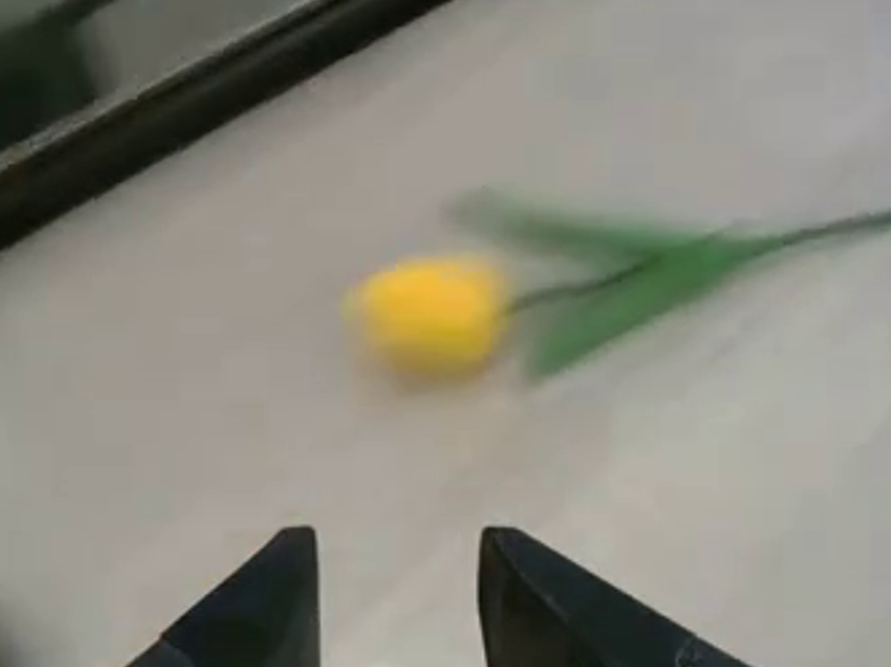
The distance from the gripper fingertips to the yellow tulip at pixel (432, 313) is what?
169 mm.

